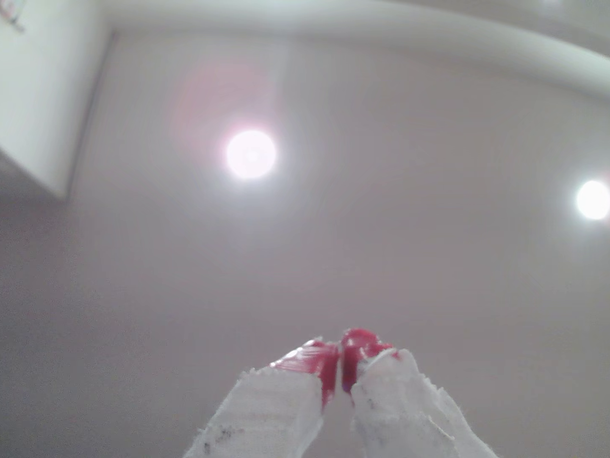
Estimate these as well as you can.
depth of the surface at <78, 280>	41 inches
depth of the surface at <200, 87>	44 inches
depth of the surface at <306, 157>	43 inches
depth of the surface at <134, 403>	39 inches
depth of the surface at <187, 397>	39 inches
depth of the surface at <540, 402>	40 inches
